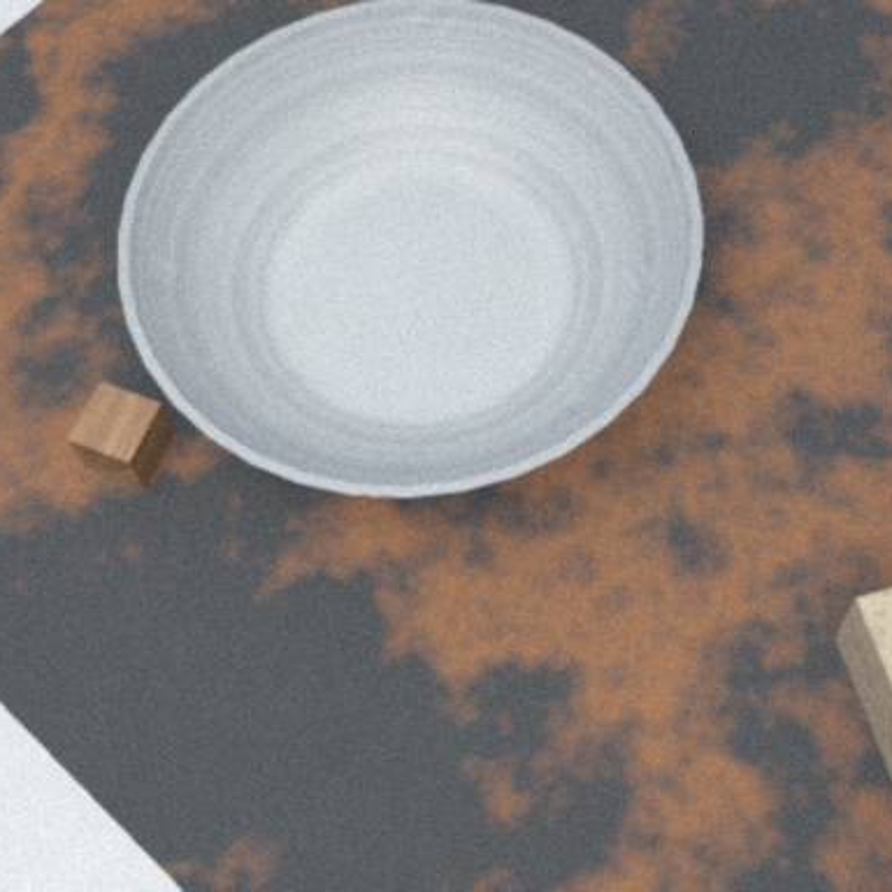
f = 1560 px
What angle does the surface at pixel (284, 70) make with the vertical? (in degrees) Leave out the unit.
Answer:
35
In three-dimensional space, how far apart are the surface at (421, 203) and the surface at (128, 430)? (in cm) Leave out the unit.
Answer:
11.4
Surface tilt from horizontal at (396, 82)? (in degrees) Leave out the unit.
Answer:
43
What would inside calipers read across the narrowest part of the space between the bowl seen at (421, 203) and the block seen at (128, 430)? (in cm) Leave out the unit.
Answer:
1.0
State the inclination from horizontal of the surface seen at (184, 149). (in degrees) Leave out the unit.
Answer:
58
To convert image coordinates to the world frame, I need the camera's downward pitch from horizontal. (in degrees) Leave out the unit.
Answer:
65
